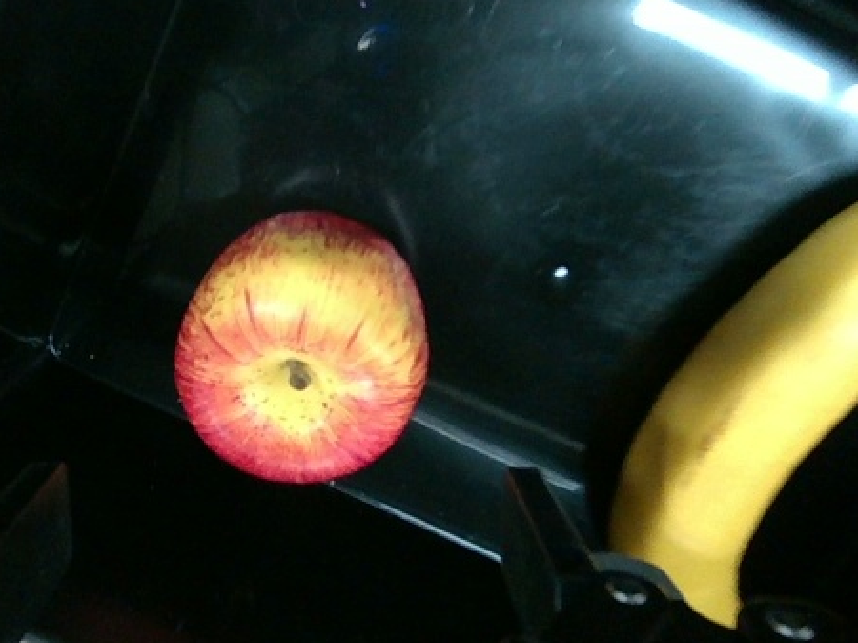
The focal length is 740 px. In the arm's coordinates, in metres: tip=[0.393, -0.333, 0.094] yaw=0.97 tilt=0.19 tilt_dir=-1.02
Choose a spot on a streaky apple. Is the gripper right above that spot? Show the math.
Streaky apple: at (302, 344)
Where the gripper would land: (303, 435)
Gap right in the image ≈ 0.001 m
Gap up in the image ≈ 0.027 m
Image right, in the arm's axes = (cos(yaw), sin(yaw)) = (cos(0.97), sin(0.97)) = (0.565, 0.825)
Image up, in the arm's axes = (-sin(yaw), cos(yaw)) = (-0.825, 0.565)
Move = gap right * image right + gap up * image up = 0.001 * (0.565, 0.825) + 0.027 * (-0.825, 0.565) = (-0.022, 0.016) m
Goal = tip + move = (0.393, -0.333) + (-0.022, 0.016) = (0.371, -0.317) m
Distance to move = sqrt((-0.022)^2 + 0.016^2) = 0.027 m
Lined up (within 0.02 m)? 0.027 >= 0.02, so no
